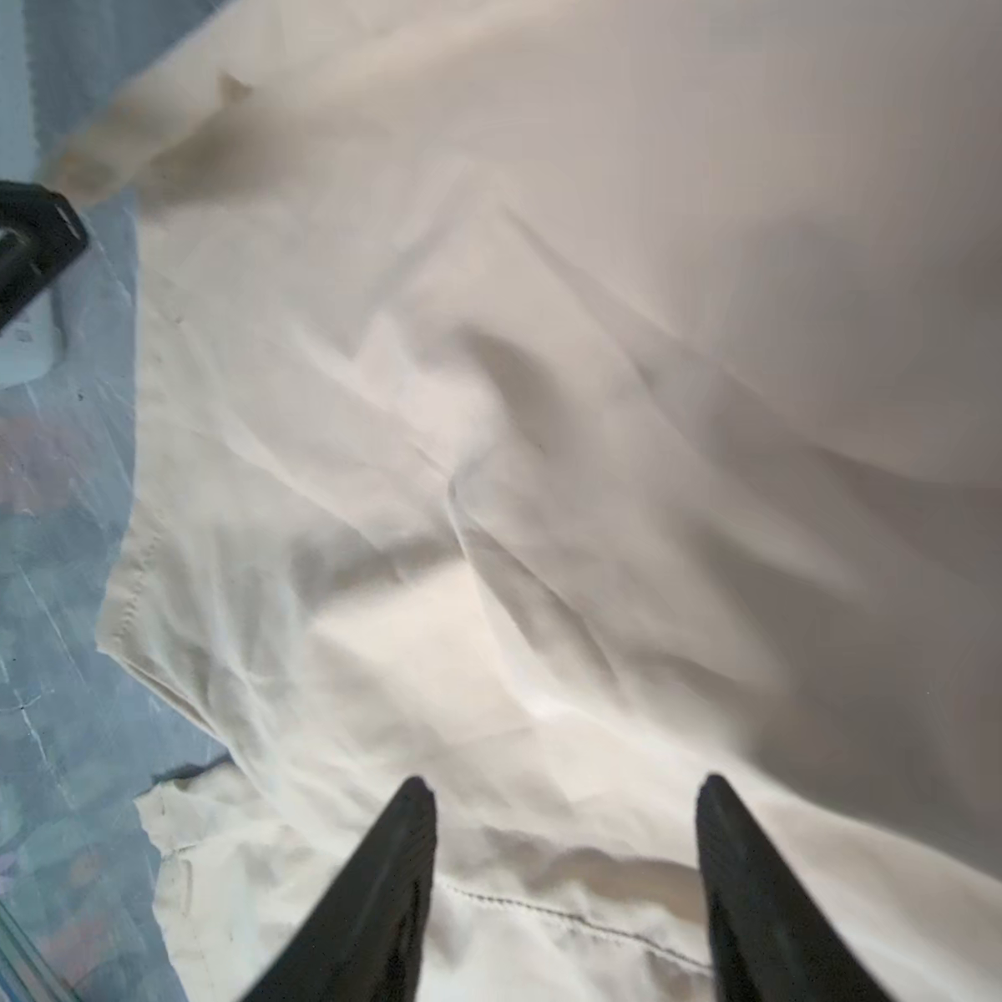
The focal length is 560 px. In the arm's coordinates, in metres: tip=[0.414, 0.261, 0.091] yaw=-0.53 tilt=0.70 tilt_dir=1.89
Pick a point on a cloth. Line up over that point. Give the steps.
Cloth: pixel (731, 370)
Where the gripper would land: (695, 666)
Gap right in the image ≈ 0.011 m
Gap up in the image ≈ 0.076 m
Image right, in the arm's axes = (cos(yaw), sin(yaw)) = (cos(-0.53), sin(-0.53)) = (0.863, -0.506)
Image up, in the arm's axes = (-sin(yaw), cos(yaw)) = (0.506, 0.863)
Move = gap right × image right + gap up × image up = 0.011 × (0.863, -0.506) + 0.076 × (0.506, 0.863) = (0.048, 0.060) m
Target = tip + move = (0.414, 0.261) + (0.048, 0.060) = (0.462, 0.321) m
Distance to move = √(0.048² + 0.060²) = 0.077 m
Already lined up (within 0.02 m)? 0.077 ≥ 0.02, so no
